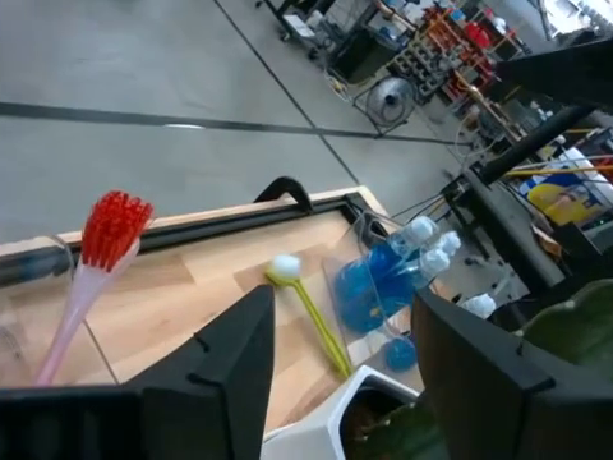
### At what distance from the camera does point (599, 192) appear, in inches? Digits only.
47.3

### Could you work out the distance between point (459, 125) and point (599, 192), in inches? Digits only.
165.3

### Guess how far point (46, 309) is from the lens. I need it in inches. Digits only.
13.5

